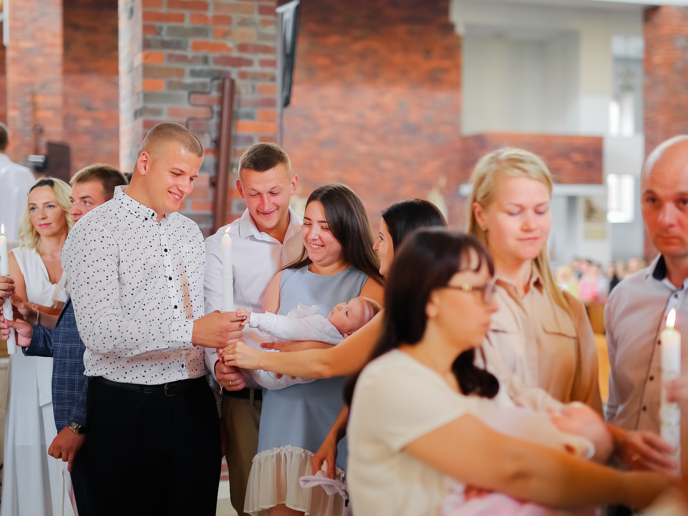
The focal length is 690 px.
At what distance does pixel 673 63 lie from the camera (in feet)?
32.3

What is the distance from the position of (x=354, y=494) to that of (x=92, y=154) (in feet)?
33.0

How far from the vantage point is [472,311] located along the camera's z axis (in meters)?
1.21

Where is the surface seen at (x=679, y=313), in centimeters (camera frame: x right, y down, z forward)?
(71, 12, 148)

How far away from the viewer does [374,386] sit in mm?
1205

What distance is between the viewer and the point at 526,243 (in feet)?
4.42

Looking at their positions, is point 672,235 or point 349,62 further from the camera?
point 349,62

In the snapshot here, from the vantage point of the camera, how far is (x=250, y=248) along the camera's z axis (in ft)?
7.79

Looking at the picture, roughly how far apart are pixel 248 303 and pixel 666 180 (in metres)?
1.40

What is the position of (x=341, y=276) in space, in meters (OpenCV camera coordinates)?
(-0.01, 0.06, 2.13)

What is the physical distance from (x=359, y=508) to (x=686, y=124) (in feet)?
33.9

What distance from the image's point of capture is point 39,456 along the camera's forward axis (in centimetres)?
281

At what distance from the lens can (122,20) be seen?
379 cm

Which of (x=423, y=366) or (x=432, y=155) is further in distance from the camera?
(x=432, y=155)

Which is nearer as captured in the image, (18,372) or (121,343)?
(121,343)

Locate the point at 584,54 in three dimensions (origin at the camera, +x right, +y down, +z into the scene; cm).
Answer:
(445, -377, 1282)

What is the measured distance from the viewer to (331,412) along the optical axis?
2.06 meters

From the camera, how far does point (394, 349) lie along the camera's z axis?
4.16 feet

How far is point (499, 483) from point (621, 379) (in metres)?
0.59

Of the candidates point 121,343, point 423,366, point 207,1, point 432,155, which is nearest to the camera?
point 423,366

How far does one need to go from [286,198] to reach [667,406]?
4.86 ft

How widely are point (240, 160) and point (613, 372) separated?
4.51ft

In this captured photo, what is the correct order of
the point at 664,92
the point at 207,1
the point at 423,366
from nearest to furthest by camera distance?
the point at 423,366 → the point at 207,1 → the point at 664,92
